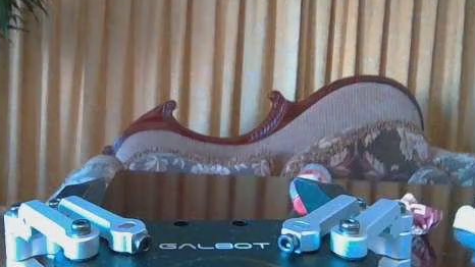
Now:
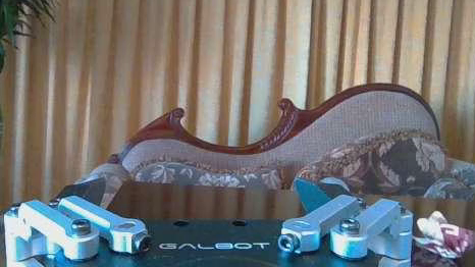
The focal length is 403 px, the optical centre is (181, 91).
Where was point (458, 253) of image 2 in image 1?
[424, 229]
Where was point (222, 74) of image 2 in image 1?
[214, 67]
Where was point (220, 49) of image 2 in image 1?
[212, 42]
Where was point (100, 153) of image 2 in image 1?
[94, 144]
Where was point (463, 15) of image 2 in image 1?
[448, 9]
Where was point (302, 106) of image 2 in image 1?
[291, 98]
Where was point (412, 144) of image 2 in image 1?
[396, 133]
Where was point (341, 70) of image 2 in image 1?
[330, 63]
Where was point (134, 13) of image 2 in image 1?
[126, 7]
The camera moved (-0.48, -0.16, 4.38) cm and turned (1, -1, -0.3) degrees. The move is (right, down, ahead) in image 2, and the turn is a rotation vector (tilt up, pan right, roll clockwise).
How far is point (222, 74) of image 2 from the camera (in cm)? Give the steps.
Match in image 1: (214, 67)
Lens distortion: small
Without the rotation = (214, 67) rotated by (-1, 1, 0.3) degrees = (221, 74)
Shift in x = 221 - 222 = -1 px, too small to triangulate
Depth ~ 262.2 cm
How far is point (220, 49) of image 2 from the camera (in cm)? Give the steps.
Match in image 1: (212, 42)
Lens distortion: small
Without the rotation = (212, 42) rotated by (-1, 1, 0.3) degrees = (219, 49)
Shift in x = 219 - 220 = -1 px, too small to triangulate
Depth ~ 260.0 cm
